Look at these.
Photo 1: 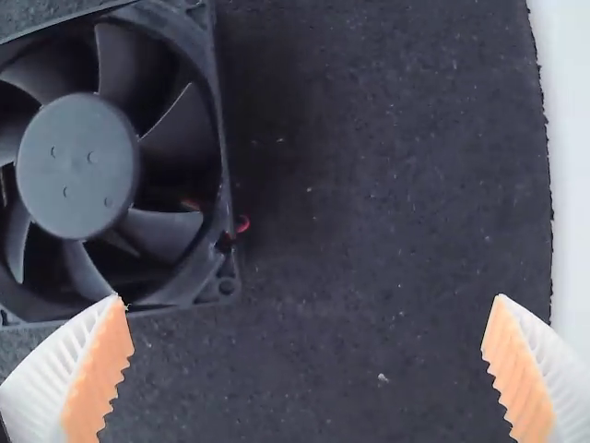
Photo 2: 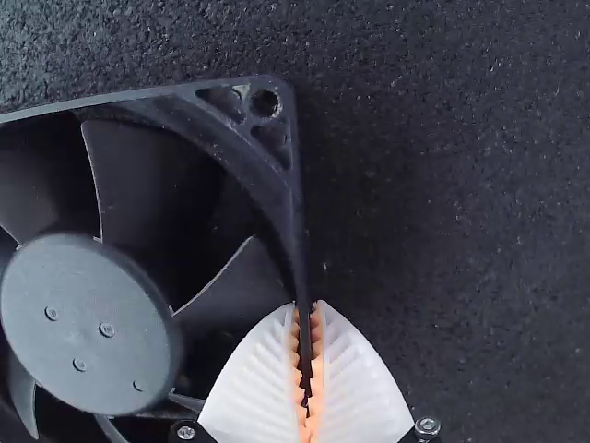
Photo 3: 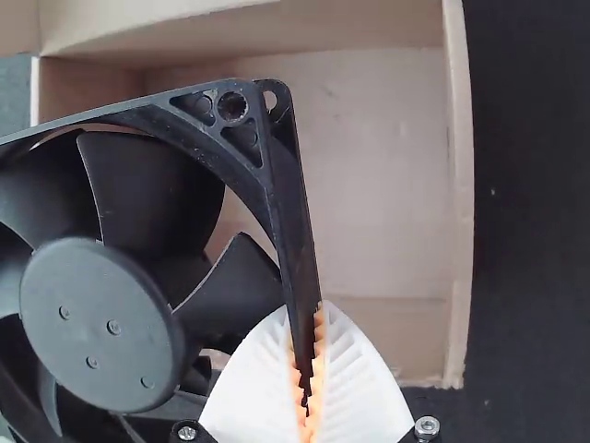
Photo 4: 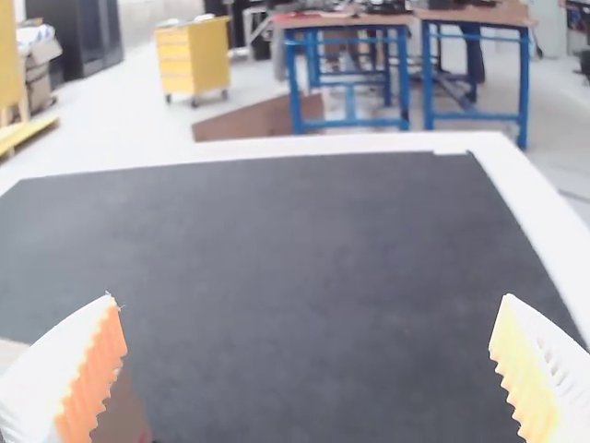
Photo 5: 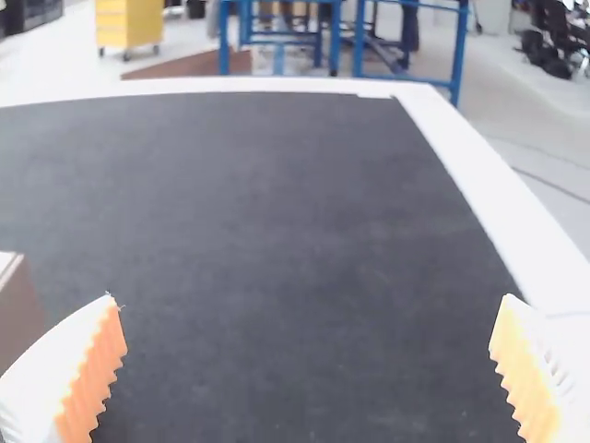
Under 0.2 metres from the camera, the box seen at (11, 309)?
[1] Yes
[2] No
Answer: 2
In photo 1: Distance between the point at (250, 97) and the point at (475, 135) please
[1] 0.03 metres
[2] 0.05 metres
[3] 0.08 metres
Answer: 3
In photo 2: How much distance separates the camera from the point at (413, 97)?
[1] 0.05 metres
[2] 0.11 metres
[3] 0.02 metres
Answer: 2
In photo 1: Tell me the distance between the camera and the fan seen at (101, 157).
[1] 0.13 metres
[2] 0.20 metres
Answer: 1
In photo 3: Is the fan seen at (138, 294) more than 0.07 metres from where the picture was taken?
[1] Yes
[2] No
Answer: 1
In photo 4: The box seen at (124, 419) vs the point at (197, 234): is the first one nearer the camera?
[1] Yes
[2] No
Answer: 1
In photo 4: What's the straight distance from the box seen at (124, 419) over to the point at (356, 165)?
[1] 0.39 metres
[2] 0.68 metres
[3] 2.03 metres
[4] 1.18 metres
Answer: 2
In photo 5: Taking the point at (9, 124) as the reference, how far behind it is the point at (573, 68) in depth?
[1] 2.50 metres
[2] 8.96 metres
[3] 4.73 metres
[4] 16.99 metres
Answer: 3
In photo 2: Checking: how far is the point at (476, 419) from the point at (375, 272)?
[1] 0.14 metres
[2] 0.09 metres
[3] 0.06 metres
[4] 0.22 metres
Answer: 3
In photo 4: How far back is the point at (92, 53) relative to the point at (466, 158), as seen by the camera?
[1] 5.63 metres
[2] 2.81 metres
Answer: 1
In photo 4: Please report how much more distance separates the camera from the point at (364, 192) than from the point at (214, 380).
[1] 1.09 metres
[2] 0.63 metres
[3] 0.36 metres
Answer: 3
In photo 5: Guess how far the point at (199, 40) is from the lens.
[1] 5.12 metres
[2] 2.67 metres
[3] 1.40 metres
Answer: 1
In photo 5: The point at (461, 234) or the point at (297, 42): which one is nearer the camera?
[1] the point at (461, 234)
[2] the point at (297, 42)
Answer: 1
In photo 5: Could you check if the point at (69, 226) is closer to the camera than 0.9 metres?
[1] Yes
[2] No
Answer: 1
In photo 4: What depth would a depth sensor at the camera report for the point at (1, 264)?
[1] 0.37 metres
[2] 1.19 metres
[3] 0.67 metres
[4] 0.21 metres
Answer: 3
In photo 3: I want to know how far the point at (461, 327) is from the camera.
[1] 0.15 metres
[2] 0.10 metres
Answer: 1
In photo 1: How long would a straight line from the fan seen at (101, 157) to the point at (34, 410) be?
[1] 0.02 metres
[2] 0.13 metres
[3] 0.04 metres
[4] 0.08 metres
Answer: 4
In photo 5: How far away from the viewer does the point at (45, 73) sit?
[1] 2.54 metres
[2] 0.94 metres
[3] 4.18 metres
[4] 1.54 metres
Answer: 3
